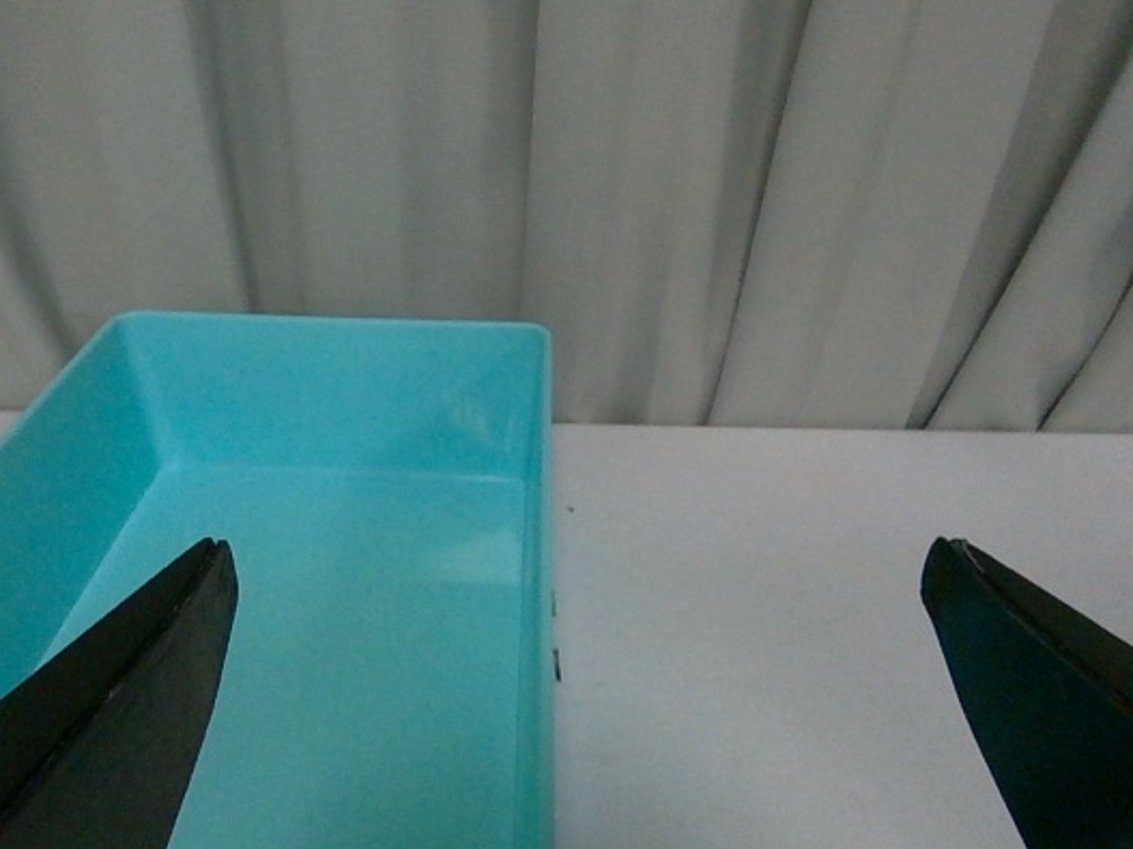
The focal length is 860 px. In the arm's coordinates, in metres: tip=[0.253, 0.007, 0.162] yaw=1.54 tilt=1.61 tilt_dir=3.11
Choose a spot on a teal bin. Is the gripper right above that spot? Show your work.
Teal bin: pixel (125, 463)
Going straight down, the gripper lands: below the image
Error right in the image ≈ -0.205 m
Error up in the image ≈ 0.314 m
Image right, in the arm's axes = (cos(yaw), sin(yaw)) = (cos(1.54), sin(1.54)) = (0.031, 1.000)
Image up, in the arm's axes = (-sin(yaw), cos(yaw)) = (-1.000, 0.031)
Move = error right × image right + error up × image up = -0.205 × (0.031, 1.000) + 0.314 × (-1.000, 0.031) = (-0.320, -0.195) m
Target = tip + move = (0.253, 0.007) + (-0.320, -0.195) = (-0.067, -0.188) m
Length of the move = √((-0.320)² + (-0.195)²) = 0.375 m
Lined up (within 0.02 m)? 0.375 ≥ 0.02, so no
